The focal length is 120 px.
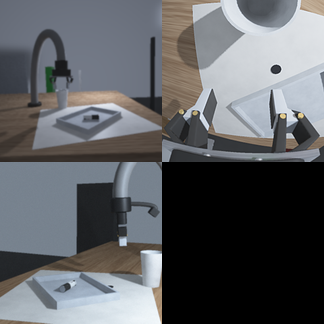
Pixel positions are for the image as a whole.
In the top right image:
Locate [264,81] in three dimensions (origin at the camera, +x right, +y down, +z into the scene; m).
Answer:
(0.050, 0.001, 0.268)

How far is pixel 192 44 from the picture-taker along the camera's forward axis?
0.780 ft

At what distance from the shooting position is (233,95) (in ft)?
1.000

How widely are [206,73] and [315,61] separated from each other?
0.813 ft

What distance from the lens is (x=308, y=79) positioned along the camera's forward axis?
24.5 cm

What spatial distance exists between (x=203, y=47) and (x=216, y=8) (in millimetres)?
85

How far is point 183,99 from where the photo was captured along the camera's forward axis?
345 mm

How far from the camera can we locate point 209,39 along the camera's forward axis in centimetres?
22.8

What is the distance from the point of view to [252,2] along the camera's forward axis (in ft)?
0.576

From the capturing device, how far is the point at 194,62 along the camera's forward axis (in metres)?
0.263

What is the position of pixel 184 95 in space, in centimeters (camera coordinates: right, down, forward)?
(-17.8, 4.2, 33.3)

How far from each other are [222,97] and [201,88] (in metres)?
0.060

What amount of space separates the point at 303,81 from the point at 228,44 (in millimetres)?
184

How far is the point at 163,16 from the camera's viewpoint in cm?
20.4

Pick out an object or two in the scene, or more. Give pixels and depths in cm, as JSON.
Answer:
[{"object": "tray", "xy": [296, 97], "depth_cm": 27.9}, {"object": "coin", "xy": [276, 69], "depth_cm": 24.5}, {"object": "cup", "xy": [260, 1], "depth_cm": 17.3}]
